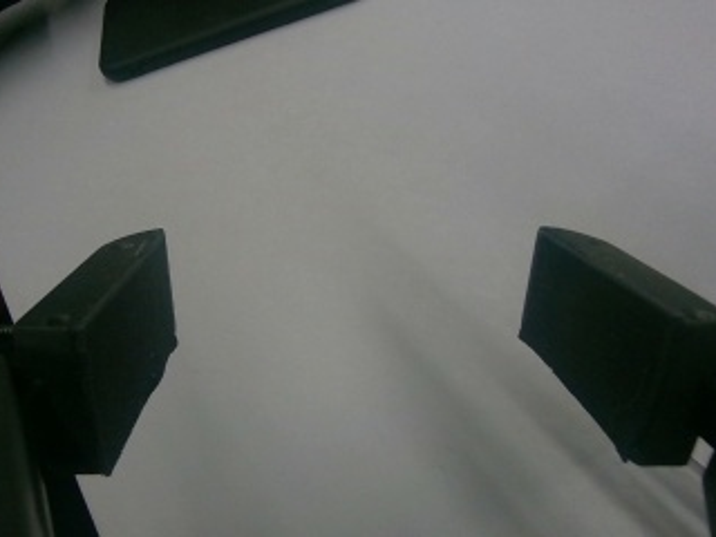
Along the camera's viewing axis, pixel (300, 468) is 15.6 cm out.
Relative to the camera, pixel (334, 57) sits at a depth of 24.7 cm.
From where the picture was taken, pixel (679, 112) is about 19.3 cm away.
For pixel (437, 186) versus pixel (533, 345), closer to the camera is pixel (533, 345).
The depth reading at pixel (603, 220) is 17.8 cm.
